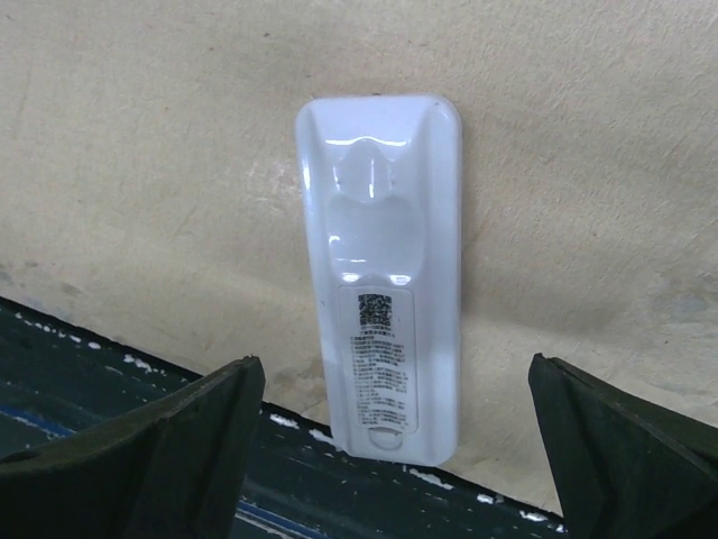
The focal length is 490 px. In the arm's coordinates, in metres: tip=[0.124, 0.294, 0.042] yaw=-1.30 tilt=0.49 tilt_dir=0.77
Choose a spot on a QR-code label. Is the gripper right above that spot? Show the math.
QR-code label: at (379, 331)
Spot straight below the gripper: (406, 345)
Error right in the image ≈ -0.008 m
Error up in the image ≈ 0.004 m
Image right, in the arm's axes = (cos(yaw), sin(yaw)) = (cos(-1.30), sin(-1.30)) = (0.267, -0.964)
Image up, in the arm's axes = (-sin(yaw), cos(yaw)) = (0.964, 0.267)
Move = error right * image right + error up * image up = -0.008 * (0.267, -0.964) + 0.004 * (0.964, 0.267) = (0.002, 0.009) m
Goal = tip + move = (0.124, 0.294) + (0.002, 0.009) = (0.126, 0.303) m
Distance to move = sqrt(0.002^2 + 0.009^2) = 0.009 m
Lined up (within 0.02 m)? 0.009 < 0.02, so yes
